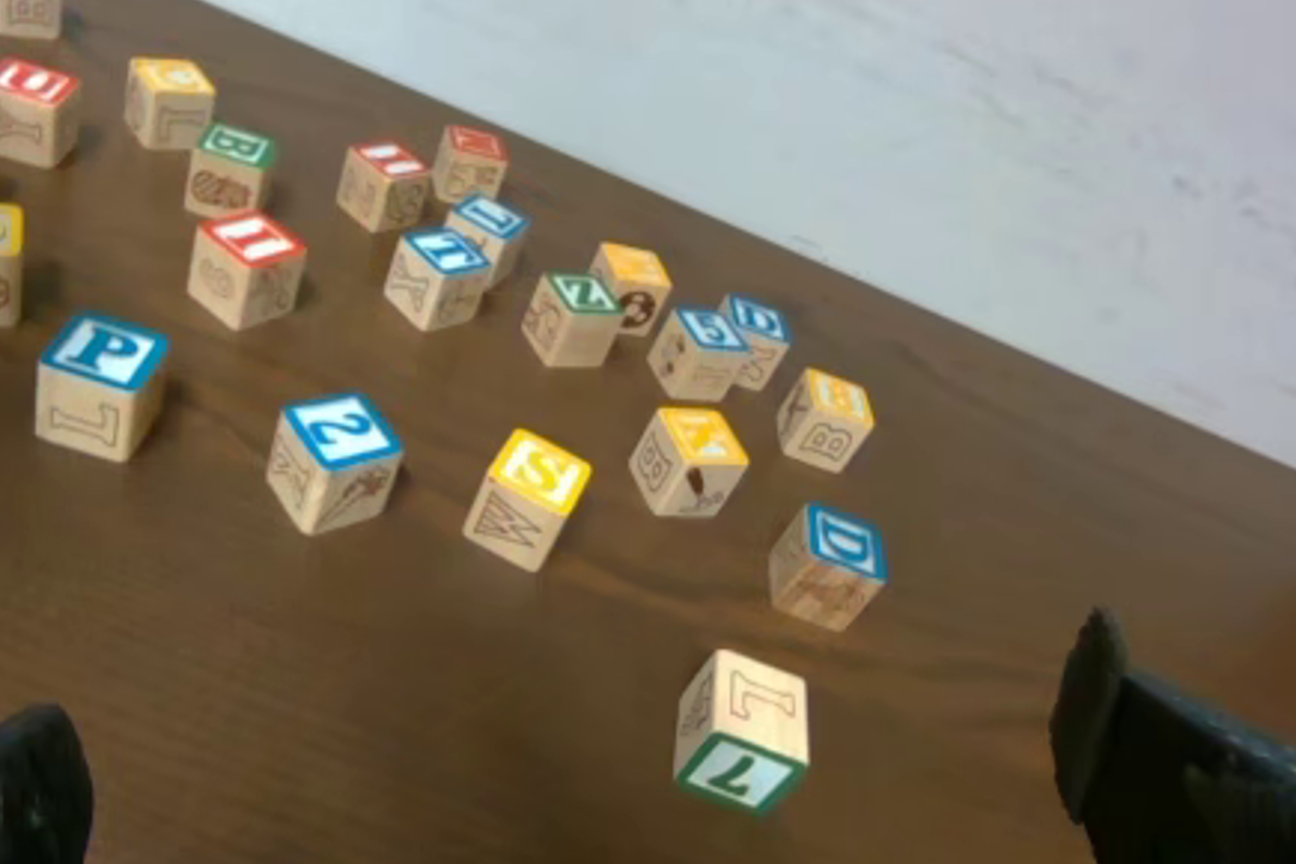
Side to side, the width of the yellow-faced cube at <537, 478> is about 2.9 centimeters.
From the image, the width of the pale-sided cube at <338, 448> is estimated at 4.3 centimeters.
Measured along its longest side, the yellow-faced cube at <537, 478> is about 4.1 centimeters.
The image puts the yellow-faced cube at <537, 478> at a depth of 31.9 centimeters.
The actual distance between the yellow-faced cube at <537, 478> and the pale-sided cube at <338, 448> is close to 6.6 centimeters.
